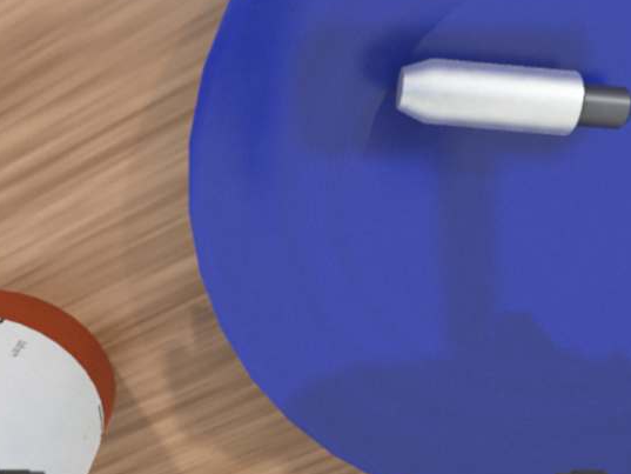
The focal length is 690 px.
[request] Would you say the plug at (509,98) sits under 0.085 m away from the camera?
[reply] No
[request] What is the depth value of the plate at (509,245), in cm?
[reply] Approximately 19.7 cm
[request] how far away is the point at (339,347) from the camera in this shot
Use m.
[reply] Approximately 0.201 m
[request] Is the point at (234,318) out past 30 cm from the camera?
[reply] No
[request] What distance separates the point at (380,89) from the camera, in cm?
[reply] Approximately 17.7 cm
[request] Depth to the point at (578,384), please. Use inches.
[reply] Approximately 8.4 in
